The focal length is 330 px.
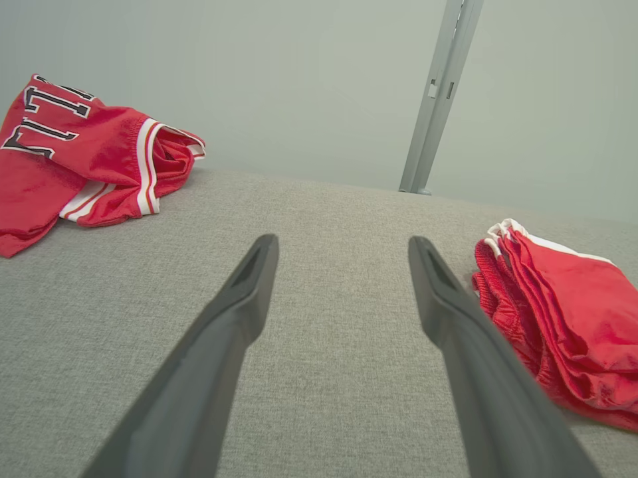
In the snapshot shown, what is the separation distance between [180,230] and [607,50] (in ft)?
2.985

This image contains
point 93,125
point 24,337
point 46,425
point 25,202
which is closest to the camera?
point 46,425

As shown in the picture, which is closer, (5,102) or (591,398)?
(591,398)

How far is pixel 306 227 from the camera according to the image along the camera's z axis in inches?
13.75

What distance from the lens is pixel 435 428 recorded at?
0.193 meters

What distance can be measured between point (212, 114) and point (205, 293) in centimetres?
58.0

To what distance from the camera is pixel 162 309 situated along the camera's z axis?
0.242 meters

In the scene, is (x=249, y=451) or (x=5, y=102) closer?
(x=249, y=451)

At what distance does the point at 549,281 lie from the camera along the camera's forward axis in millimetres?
237

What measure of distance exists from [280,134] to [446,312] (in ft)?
2.369

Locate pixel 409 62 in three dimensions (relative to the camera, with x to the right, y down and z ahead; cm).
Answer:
(19.0, -37.1, 65.4)

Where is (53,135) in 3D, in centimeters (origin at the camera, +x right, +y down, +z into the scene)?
(-26.2, -10.2, 32.0)

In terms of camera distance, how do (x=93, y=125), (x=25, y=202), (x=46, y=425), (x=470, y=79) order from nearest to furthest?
(x=46, y=425)
(x=25, y=202)
(x=93, y=125)
(x=470, y=79)

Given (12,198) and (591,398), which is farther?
(12,198)

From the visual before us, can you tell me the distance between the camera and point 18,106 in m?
0.333

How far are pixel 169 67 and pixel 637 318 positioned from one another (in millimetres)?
820

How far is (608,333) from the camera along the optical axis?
0.222 metres

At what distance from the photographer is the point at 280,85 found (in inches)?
26.94

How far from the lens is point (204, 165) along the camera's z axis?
0.783m

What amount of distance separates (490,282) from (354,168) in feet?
1.875

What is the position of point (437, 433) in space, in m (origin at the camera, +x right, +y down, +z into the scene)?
(0.071, 0.116, 0.191)

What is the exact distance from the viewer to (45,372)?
198 mm

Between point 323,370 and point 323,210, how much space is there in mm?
213
